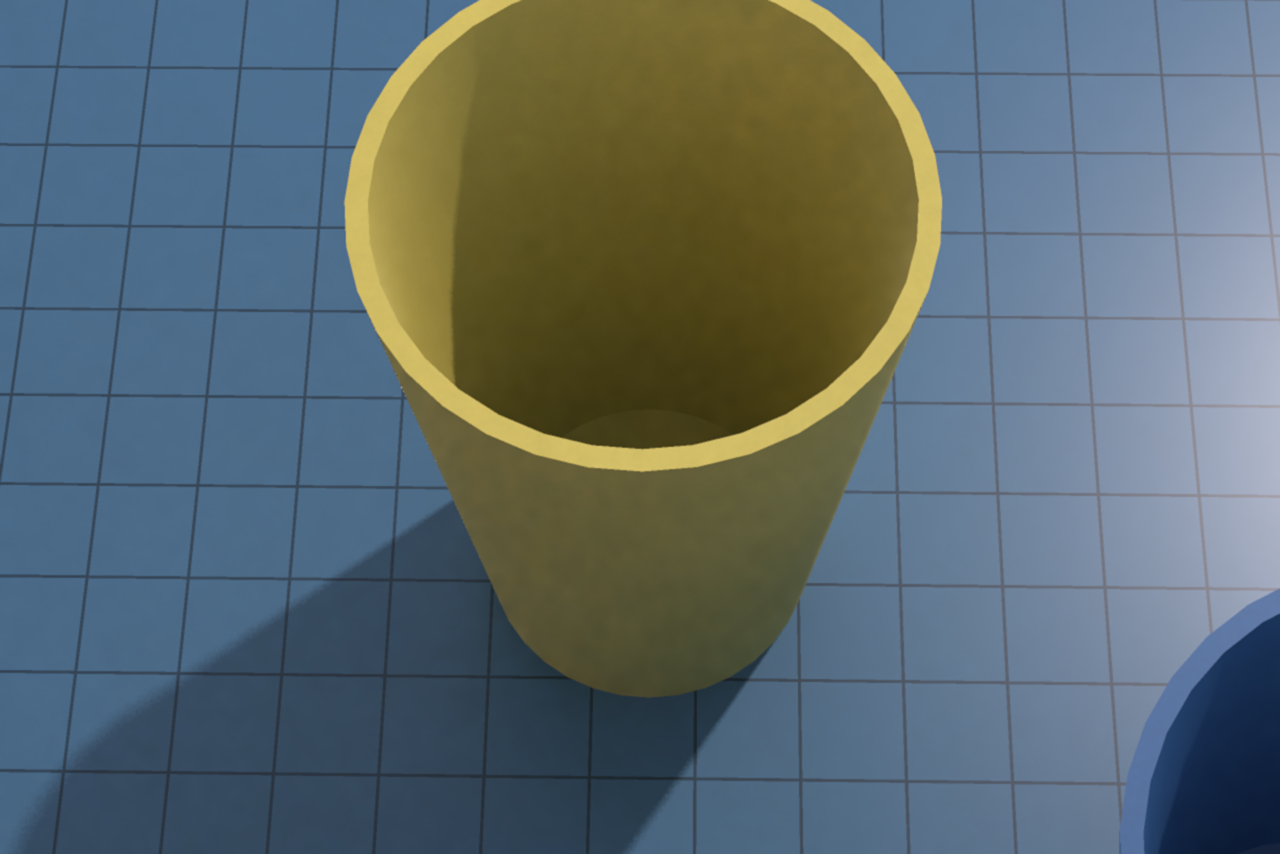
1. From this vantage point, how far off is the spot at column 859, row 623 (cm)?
In camera coordinates, the spot at column 859, row 623 has a depth of 42.1 centimeters.
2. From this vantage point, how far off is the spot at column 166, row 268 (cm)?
In camera coordinates, the spot at column 166, row 268 has a depth of 45.2 centimeters.
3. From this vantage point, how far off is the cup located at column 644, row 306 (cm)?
In camera coordinates, the cup located at column 644, row 306 has a depth of 40.8 centimeters.
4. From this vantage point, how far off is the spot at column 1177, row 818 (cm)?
In camera coordinates, the spot at column 1177, row 818 has a depth of 36.4 centimeters.
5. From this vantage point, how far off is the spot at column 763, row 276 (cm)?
In camera coordinates, the spot at column 763, row 276 has a depth of 39.0 centimeters.
